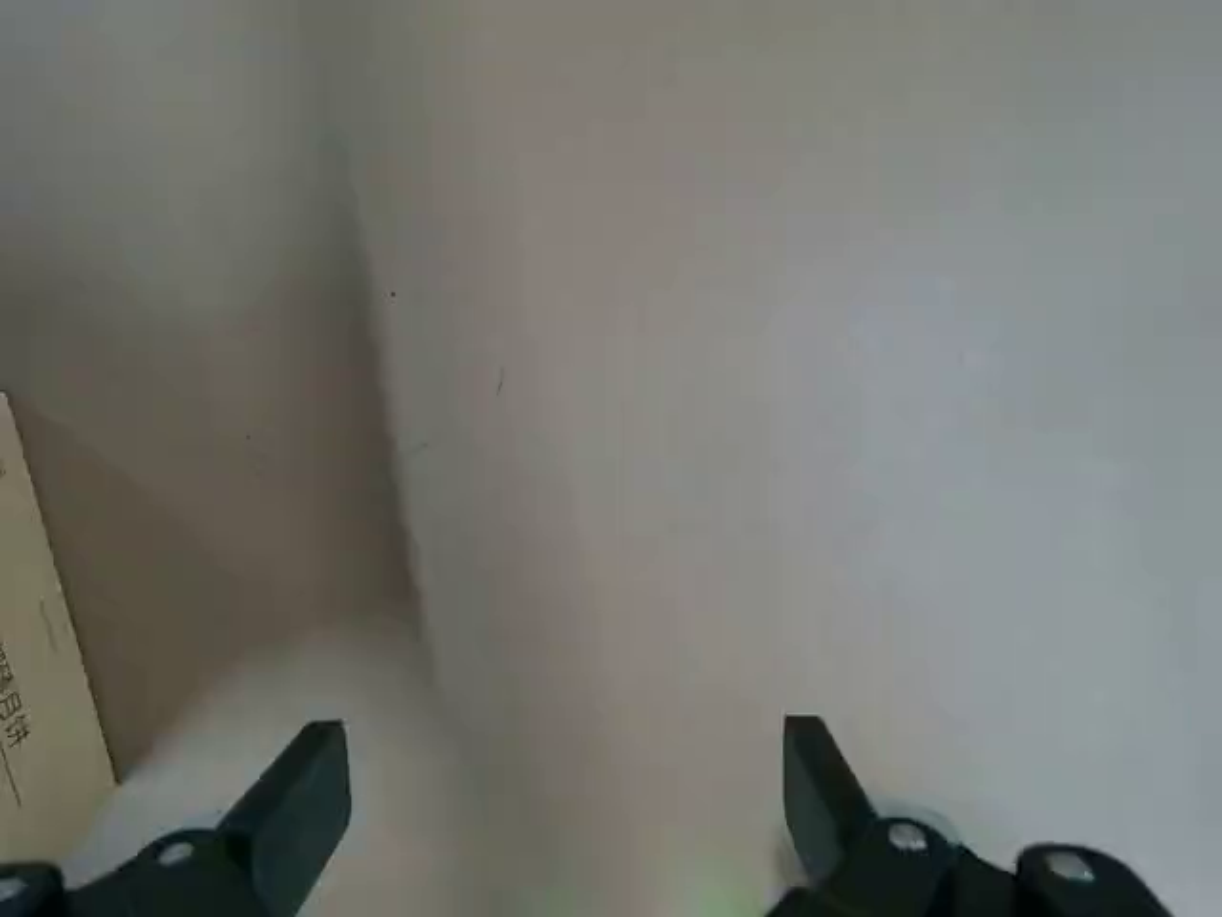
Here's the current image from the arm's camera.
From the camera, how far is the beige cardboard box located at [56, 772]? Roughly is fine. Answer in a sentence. It's about 0.56 meters away.
